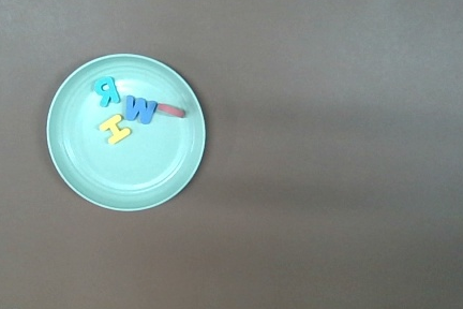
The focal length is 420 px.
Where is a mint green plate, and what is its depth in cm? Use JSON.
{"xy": [132, 174], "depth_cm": 55.6}
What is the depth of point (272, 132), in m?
0.552
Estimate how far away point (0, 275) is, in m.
0.595
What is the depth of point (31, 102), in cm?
53.3
